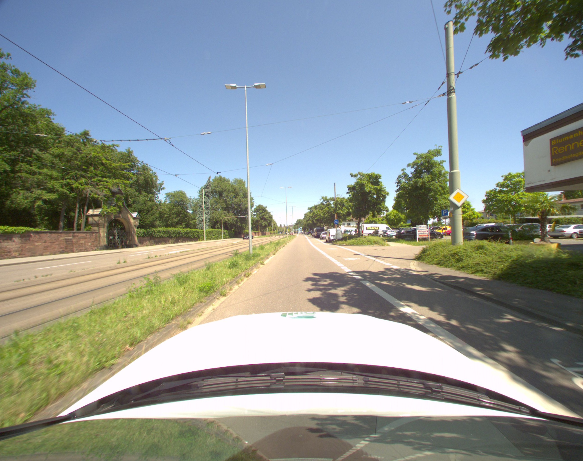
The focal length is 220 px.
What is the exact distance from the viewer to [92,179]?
22.0m

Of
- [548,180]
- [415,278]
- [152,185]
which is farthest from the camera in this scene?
[152,185]

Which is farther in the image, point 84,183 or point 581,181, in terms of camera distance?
point 84,183

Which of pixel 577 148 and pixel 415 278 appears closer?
pixel 415 278

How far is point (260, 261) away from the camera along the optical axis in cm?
1055

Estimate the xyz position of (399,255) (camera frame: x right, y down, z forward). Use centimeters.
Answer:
(617, 156, 1296)

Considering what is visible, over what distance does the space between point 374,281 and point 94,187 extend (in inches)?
1204

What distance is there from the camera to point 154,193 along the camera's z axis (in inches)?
1299

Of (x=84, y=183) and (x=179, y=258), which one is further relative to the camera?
(x=84, y=183)

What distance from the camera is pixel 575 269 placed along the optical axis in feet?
16.7

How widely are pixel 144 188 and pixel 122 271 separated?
2593 cm

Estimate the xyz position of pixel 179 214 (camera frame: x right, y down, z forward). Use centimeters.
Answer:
(-2749, -337, 5178)

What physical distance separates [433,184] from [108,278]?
25357 millimetres

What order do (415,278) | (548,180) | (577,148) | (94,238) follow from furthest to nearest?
(94,238) → (548,180) → (577,148) → (415,278)

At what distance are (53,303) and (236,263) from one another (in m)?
4.76

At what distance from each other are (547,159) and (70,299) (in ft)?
69.2

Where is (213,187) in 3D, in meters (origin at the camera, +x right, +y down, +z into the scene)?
(-23.57, -11.81, 62.72)

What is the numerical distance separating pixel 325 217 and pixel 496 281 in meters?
41.0

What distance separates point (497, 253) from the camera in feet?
23.1

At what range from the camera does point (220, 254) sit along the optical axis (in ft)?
57.1

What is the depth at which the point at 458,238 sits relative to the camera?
15516 mm

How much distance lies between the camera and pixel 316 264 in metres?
10.1

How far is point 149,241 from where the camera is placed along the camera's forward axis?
2882cm
